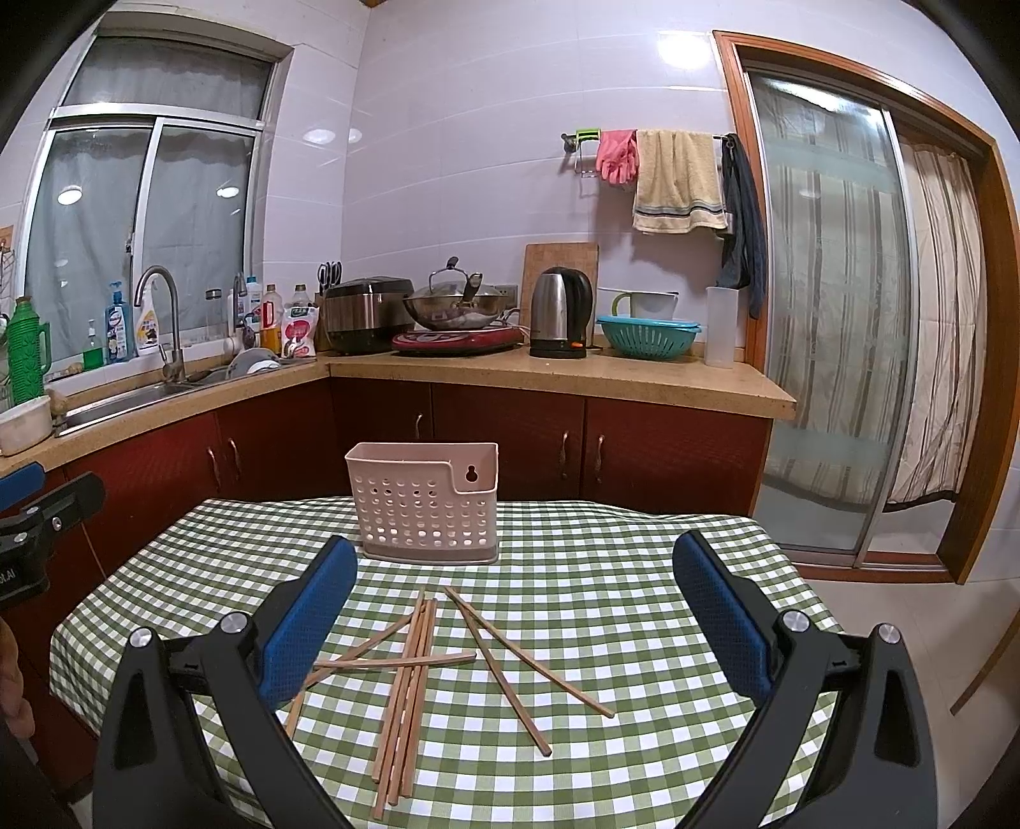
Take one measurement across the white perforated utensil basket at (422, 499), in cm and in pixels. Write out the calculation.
True size ≈ 15.7 cm
Edge pixels: (421, 443), (421, 563)
Size in pixels = 563 - 443 = 120 px
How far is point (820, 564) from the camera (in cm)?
125.1
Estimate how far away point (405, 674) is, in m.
0.301
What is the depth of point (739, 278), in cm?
93.2
